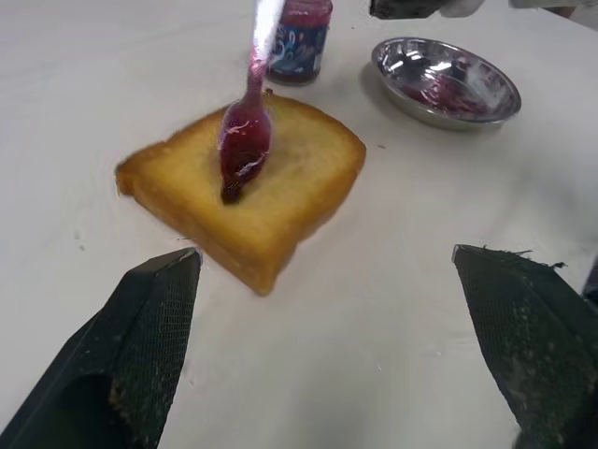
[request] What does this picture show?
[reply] A spoon coated in dark red jam is held against a slice of toast-like bread, with a jar and a small metal bowl nearby and two dark gripper fingers in the foreground.
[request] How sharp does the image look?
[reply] The image is somewhat soft and lacks fine detail.
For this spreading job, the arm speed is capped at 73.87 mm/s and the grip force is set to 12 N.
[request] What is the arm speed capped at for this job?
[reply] 73.87 mm/s
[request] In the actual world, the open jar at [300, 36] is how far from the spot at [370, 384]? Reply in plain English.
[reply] It comes to 0.252 meters.
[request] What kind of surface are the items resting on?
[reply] A plain white tabletop
